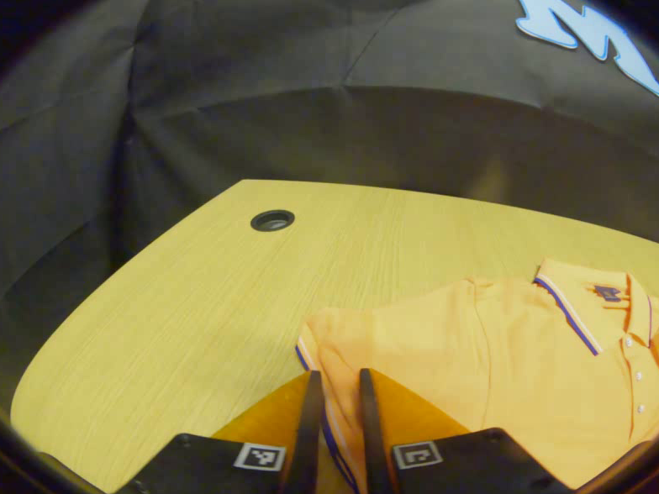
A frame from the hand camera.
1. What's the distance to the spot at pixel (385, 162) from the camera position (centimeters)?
I'd say 43.1 cm.
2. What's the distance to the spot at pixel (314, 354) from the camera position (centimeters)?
I'd say 16.0 cm.
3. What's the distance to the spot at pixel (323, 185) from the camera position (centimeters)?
I'd say 43.5 cm.
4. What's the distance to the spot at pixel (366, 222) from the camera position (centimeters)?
I'd say 31.7 cm.
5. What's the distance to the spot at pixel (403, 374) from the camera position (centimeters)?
I'd say 14.4 cm.
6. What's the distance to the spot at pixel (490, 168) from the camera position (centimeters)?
I'd say 36.1 cm.
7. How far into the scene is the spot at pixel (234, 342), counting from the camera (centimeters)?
I'd say 17.5 cm.
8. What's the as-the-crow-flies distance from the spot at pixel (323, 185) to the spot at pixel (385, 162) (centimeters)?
It's about 11.5 cm.
